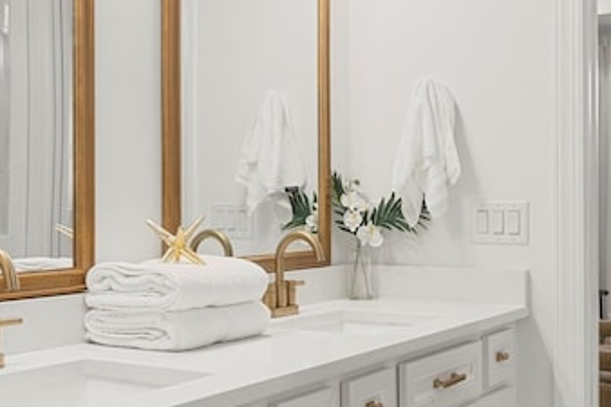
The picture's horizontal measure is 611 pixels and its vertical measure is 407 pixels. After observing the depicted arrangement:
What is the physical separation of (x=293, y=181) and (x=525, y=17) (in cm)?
78

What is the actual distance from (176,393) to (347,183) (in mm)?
1571

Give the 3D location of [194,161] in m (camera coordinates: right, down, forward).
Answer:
(-0.27, -0.10, 2.16)

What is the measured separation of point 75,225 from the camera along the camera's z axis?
72.4 inches

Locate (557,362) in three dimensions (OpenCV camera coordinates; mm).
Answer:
(675, 428, 2484)

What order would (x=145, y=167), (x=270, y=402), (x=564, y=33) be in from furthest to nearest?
(x=564, y=33)
(x=145, y=167)
(x=270, y=402)

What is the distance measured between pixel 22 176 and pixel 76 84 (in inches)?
9.2

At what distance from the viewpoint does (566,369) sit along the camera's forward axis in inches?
97.2

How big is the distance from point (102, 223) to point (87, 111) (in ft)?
0.78

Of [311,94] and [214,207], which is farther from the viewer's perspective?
[311,94]

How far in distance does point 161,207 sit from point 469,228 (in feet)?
3.20

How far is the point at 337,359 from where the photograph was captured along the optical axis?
62.7 inches

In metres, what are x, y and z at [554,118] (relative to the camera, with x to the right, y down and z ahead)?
(0.67, -0.23, 2.50)

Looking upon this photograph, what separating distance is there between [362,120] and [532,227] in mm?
617

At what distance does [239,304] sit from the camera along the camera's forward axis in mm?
1872

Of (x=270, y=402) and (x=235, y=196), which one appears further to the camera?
(x=235, y=196)

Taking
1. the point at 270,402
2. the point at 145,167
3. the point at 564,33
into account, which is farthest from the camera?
the point at 564,33

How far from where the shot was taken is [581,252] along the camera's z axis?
245cm

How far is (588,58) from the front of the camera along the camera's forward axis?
2466 millimetres

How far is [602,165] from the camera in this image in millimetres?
6585

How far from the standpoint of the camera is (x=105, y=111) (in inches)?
75.6

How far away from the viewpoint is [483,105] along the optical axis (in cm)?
261

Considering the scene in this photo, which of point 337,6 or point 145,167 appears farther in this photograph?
point 337,6
